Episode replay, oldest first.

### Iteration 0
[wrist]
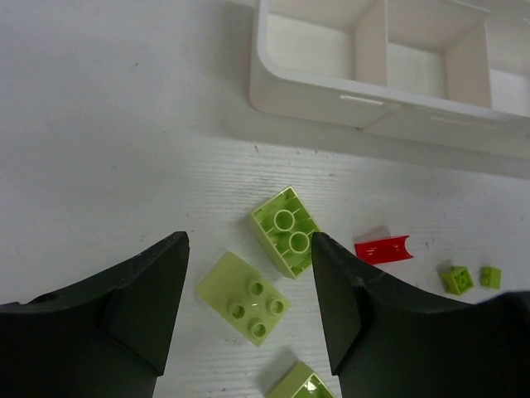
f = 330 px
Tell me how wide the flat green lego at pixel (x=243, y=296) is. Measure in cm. 3.2

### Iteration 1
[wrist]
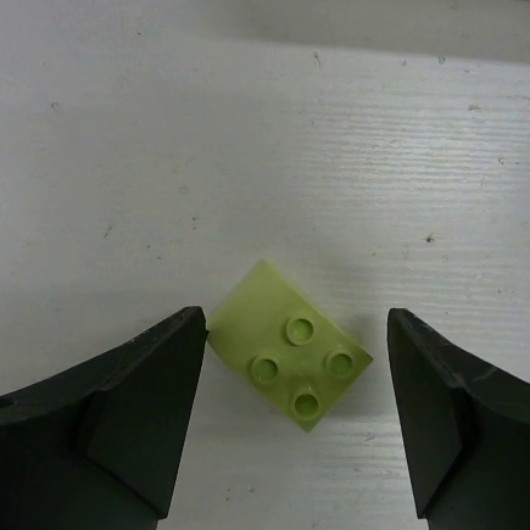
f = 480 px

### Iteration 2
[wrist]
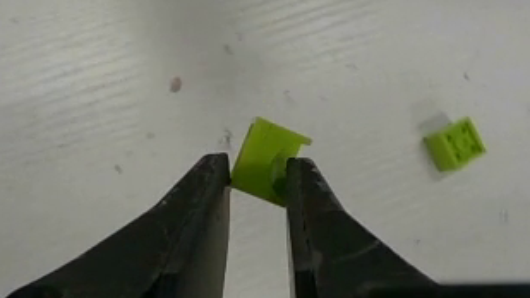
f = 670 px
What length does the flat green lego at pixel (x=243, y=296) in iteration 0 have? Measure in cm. 5.1
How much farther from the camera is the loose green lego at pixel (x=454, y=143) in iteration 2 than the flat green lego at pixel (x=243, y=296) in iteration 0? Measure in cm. 8.2
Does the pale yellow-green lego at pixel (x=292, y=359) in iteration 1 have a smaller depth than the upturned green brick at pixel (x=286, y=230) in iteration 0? yes
